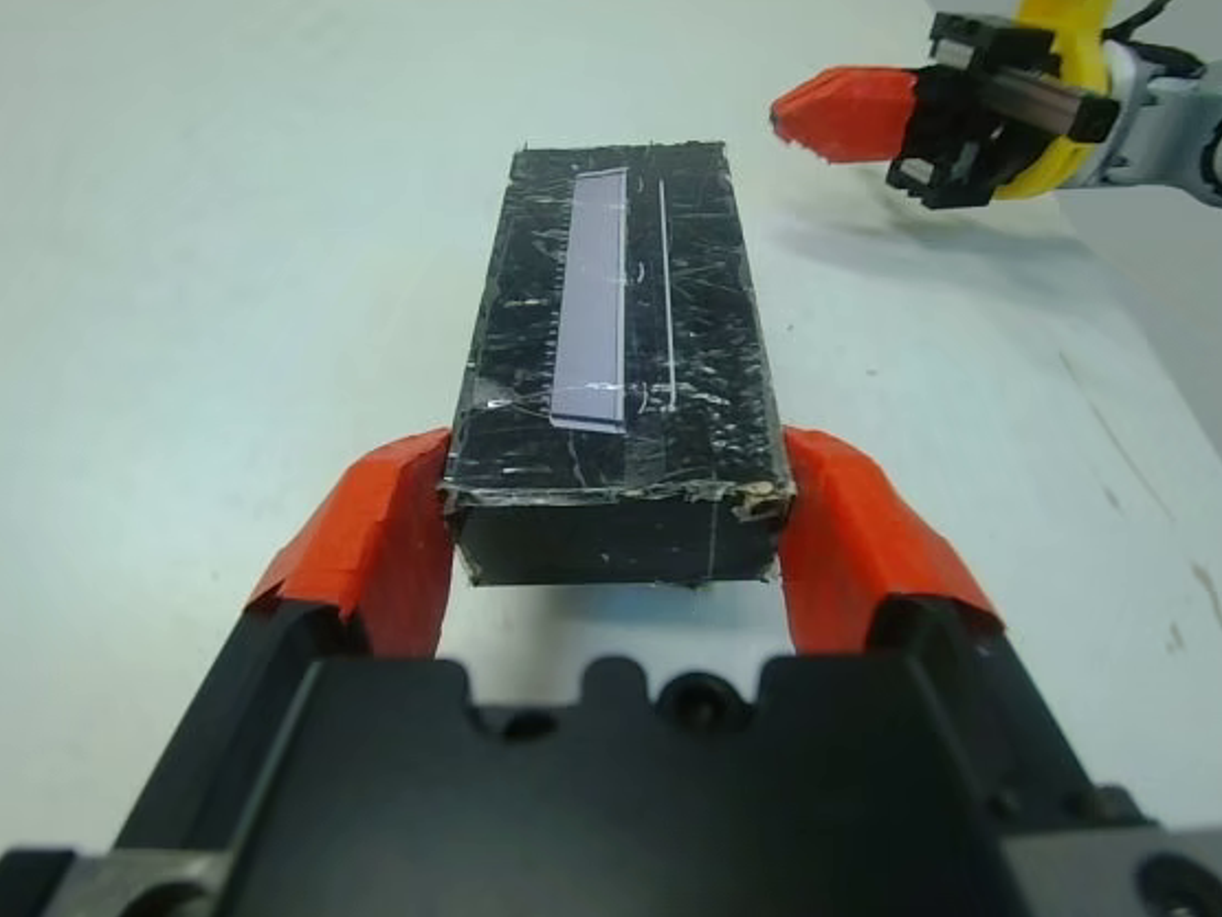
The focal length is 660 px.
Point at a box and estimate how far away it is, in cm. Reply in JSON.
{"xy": [618, 454], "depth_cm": 10.8}
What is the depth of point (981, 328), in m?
0.29
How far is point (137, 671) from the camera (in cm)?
12.9
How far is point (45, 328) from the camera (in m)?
0.17
